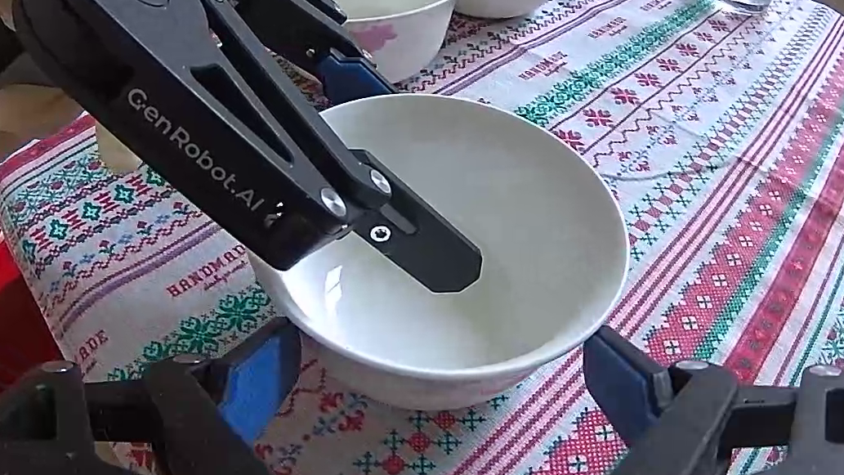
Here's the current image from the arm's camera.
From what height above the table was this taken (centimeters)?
Around 18.5 cm

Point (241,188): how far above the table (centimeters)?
Around 10.6 cm

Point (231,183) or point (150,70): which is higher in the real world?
Point (150,70)

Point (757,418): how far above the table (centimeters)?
Around 10.6 cm

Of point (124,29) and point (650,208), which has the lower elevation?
Point (650,208)

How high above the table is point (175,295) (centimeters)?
Around 0.0 cm

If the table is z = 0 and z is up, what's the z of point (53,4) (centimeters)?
Around 14.2 cm

